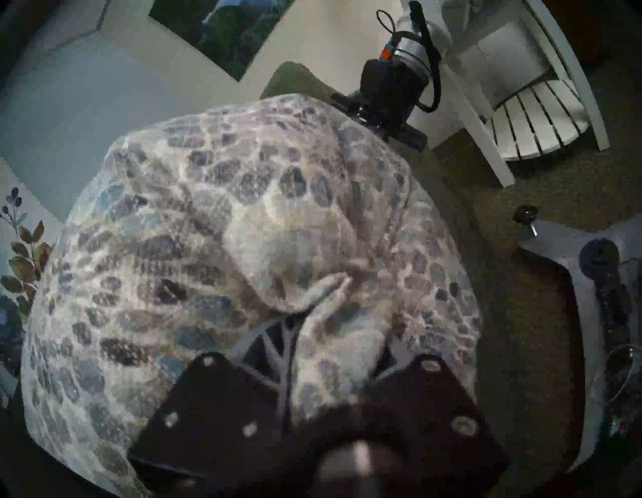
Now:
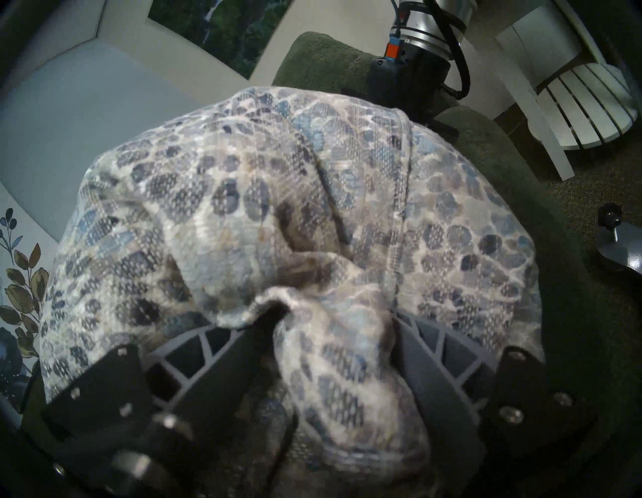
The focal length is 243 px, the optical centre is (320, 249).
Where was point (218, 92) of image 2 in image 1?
[210, 91]
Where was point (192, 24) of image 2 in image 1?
[190, 26]
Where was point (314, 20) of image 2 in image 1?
[302, 33]
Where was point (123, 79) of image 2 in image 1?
[123, 73]
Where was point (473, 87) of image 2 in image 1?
[441, 105]
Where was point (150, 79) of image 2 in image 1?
[148, 75]
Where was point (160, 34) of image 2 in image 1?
[160, 33]
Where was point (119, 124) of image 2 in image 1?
[118, 116]
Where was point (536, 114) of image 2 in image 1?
[479, 130]
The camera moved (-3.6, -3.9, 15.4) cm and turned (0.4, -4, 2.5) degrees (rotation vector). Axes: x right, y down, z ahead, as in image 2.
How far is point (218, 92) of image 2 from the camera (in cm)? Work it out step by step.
Match in image 1: (210, 91)
Lens distortion: too large to triangulate
Depth ~ 137.9 cm
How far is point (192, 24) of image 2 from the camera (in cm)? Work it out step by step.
Match in image 1: (190, 26)
Lens distortion: too large to triangulate
Depth ~ 108.2 cm
